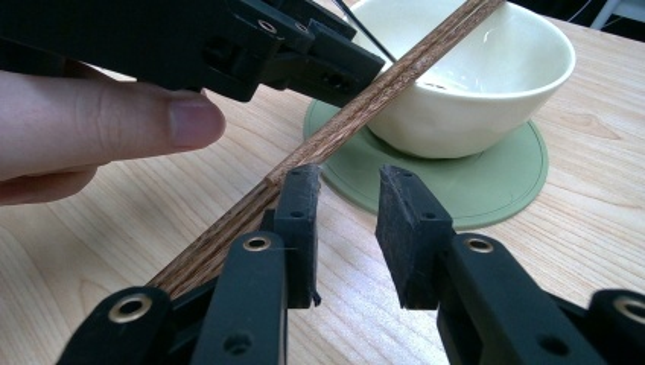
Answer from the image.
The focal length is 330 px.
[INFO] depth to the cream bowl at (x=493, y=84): 0.220 meters
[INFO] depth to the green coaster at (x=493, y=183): 0.197 meters
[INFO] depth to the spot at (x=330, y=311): 0.151 meters
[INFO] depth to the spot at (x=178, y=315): 0.061 meters
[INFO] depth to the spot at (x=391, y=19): 0.219 meters
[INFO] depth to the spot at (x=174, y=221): 0.181 meters
